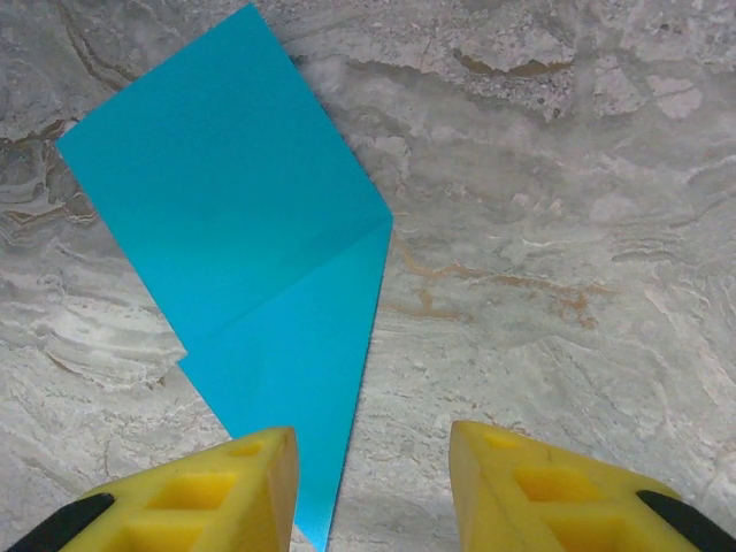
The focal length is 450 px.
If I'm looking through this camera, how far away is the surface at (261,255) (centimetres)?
17.2 centimetres

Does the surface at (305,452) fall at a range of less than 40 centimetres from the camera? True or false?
true

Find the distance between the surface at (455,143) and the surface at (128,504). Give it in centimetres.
14.3 centimetres

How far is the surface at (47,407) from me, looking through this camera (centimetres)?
22.9 centimetres

